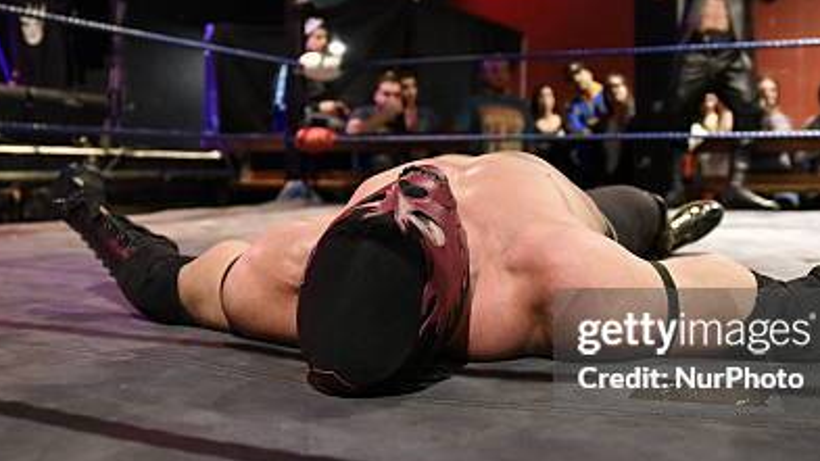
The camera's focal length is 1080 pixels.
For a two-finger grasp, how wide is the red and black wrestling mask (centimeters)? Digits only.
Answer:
17.7
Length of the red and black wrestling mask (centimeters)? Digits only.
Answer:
26.0
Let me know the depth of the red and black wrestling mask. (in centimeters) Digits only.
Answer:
110.1
